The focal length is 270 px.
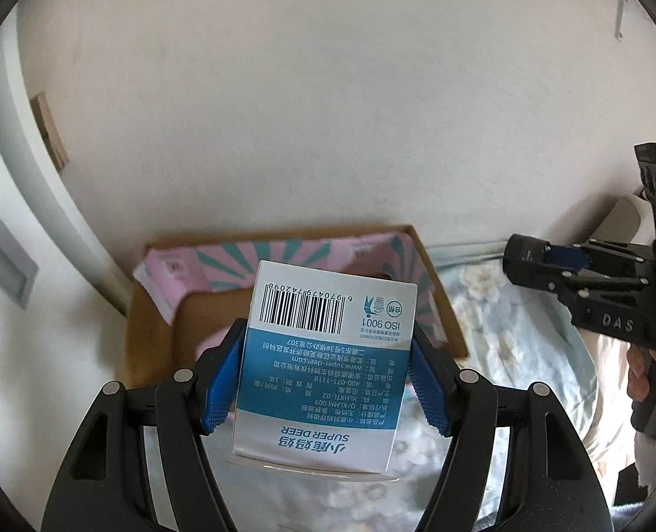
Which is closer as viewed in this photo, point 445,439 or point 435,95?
point 435,95

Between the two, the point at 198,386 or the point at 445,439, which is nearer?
the point at 198,386

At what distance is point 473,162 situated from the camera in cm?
25.9

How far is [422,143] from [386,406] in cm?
23.2

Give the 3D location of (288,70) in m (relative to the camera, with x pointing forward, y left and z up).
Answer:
(0.161, 0.029, 0.146)

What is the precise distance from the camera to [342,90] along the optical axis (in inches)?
7.10

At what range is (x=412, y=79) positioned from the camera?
0.574 ft

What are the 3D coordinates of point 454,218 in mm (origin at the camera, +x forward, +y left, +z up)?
(339, -175, 65)

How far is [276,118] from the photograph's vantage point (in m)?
0.193

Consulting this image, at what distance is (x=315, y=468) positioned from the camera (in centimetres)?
8.7

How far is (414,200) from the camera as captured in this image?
29.8 cm

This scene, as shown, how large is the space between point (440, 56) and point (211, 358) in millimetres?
255

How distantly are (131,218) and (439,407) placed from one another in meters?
0.314

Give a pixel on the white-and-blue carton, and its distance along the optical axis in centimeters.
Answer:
[323, 368], 9.9 centimeters

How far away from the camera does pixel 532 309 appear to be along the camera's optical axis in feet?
1.285

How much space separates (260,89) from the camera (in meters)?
0.170

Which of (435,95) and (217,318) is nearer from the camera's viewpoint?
(435,95)

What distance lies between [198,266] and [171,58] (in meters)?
0.231
